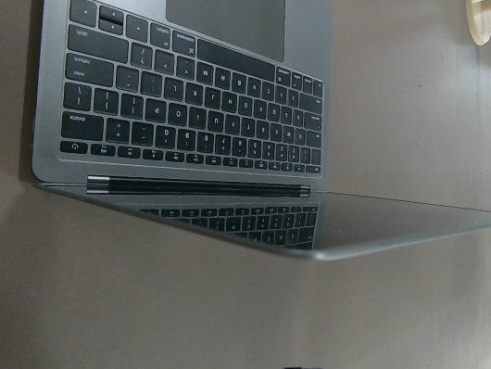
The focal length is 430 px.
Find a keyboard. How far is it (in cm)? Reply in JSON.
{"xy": [156, 94], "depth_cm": 31.8}
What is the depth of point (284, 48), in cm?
42.9
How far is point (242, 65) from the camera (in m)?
0.383
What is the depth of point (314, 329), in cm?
47.2
